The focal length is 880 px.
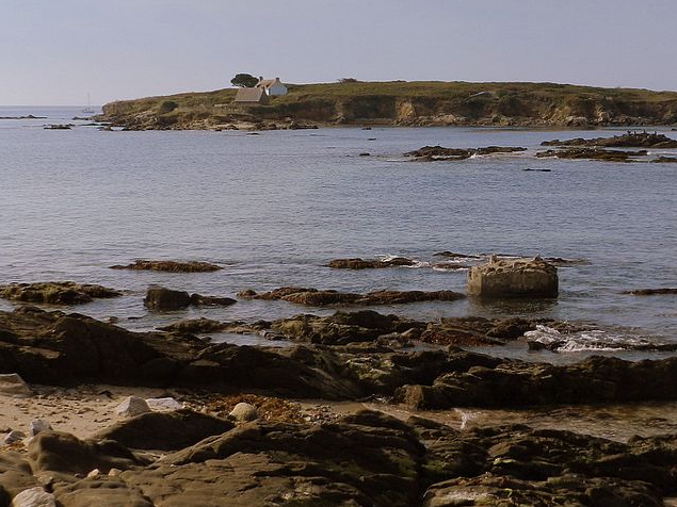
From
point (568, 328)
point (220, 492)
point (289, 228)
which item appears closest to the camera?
point (220, 492)

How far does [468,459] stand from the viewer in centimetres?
1264

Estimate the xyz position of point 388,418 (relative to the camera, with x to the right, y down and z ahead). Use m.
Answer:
(0.78, 2.55, 13.56)

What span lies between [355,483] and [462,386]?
19.4ft

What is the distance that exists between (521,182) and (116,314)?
44456mm

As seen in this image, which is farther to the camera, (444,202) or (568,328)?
(444,202)

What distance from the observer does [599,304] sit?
25.6 meters

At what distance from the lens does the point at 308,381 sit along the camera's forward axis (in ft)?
56.6

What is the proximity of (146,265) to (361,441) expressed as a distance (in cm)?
2184

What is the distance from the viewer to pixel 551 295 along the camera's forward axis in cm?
2649

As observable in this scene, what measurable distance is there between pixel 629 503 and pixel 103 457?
7152 mm

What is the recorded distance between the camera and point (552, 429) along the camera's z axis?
1417 centimetres

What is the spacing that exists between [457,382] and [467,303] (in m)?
9.43

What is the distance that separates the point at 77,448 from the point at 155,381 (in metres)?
5.42

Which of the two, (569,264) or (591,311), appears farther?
(569,264)

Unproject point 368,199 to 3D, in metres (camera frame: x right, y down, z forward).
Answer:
(1.86, -3.34, 54.51)

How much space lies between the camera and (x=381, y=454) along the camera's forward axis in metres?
12.3

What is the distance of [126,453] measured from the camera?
1218 cm

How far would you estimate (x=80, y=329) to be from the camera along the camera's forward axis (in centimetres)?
1738

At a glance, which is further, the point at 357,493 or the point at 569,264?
the point at 569,264

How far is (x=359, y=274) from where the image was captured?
3082cm

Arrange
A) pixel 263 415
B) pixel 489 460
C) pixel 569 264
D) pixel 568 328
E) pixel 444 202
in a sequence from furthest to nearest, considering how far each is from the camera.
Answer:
pixel 444 202 → pixel 569 264 → pixel 568 328 → pixel 263 415 → pixel 489 460

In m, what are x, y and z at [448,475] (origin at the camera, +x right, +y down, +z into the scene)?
(1.54, 3.12, 12.26)
